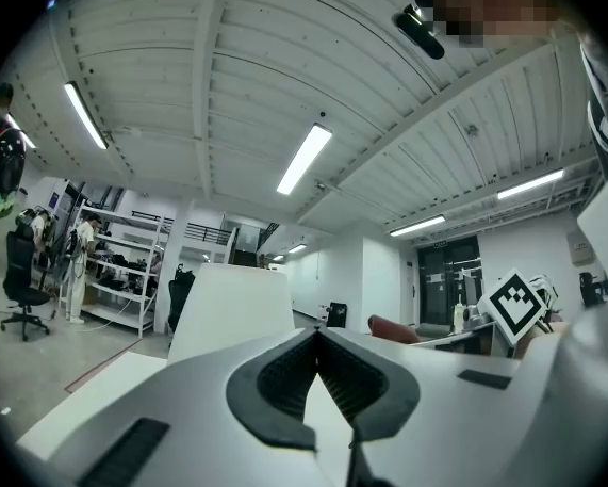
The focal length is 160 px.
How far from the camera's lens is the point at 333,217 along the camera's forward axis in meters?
3.67

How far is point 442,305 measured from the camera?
10.172 ft

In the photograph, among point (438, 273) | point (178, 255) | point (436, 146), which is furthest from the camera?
point (438, 273)

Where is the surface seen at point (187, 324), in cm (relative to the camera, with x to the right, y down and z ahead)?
(-15.0, 10.2, 16.8)

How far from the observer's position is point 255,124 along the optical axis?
1649 mm

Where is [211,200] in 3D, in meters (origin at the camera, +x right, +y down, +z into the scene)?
(-1.923, -0.890, 3.064)

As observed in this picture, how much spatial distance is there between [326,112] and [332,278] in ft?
11.12

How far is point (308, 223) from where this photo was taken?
400.1 centimetres

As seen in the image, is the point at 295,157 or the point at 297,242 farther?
the point at 297,242

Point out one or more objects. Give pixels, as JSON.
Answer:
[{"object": "shade", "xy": [230, 306]}]

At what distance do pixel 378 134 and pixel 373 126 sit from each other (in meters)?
0.14

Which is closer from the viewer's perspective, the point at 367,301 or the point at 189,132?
the point at 189,132

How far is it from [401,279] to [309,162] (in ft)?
11.80

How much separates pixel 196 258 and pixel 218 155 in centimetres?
606.1

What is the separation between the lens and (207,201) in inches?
120.47

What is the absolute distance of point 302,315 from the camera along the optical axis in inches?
185.30

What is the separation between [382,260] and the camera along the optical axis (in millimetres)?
3434

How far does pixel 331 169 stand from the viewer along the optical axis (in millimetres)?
2279
